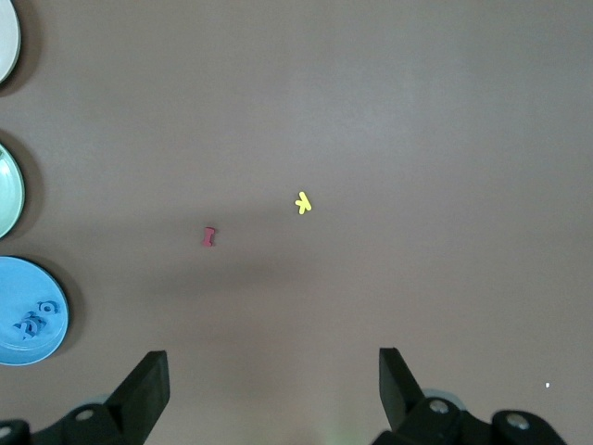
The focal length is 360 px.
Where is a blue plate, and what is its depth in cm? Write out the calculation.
Position in the image: (33, 306)
Endpoints: (34, 264), (34, 362)
Span in the image = 362 - 264 = 98 px
True span ≈ 17.4 cm
Distance from the camera = focal length · true span / span in the image = 360 · 17.4 / 98 = 63.9 cm
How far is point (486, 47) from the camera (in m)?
0.551
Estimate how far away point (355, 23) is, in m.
0.548
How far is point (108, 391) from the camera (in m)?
0.662
